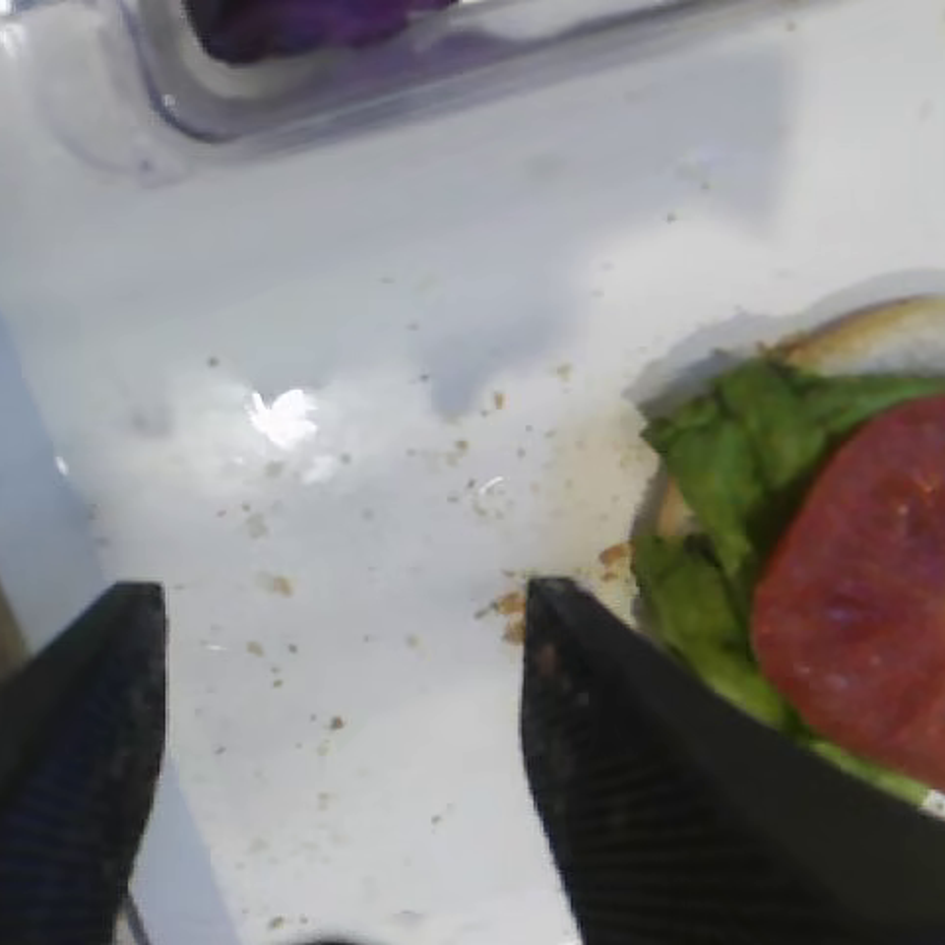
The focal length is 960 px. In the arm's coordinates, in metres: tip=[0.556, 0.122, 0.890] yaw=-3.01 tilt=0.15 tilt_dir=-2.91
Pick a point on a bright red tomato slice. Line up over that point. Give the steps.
Bright red tomato slice: pixel (859, 615)
Where the gripper would land: (295, 475)
Offset right in the image ≈ 0.088 m
Offset up in the image ≈ -0.017 m
Image right, in the arm's axes = (cos(yaw), sin(yaw)) = (cos(-3.01), sin(-3.01)) = (-0.991, -0.131)
Image up, in the arm's axes = (-sin(yaw), cos(yaw)) = (0.131, -0.991)
Move = offset right * image right + offset up * image up = 0.088 * (-0.991, -0.131) + (-0.017) * (0.131, -0.991) = (-0.089, 0.005) m
Target = tip + move = (0.556, 0.122) + (-0.089, 0.005) = (0.467, 0.127) m
Length of the move = sqrt((-0.089)^2 + 0.005^2) = 0.089 m
Lined up before the move (within 0.02 m)? 0.089 >= 0.02, so no
